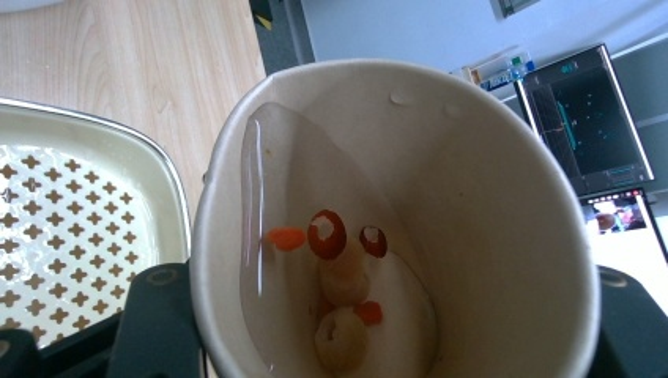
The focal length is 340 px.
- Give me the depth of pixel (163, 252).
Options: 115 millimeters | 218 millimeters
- 218 millimeters
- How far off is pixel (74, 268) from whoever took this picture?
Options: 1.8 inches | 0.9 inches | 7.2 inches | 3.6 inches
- 7.2 inches
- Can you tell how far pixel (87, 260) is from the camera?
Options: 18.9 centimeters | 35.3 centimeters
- 18.9 centimeters
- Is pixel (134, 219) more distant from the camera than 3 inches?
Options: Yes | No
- Yes
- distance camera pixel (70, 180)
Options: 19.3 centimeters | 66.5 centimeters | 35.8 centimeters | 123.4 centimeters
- 19.3 centimeters
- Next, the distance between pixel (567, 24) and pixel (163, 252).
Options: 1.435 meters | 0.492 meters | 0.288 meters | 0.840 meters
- 1.435 meters
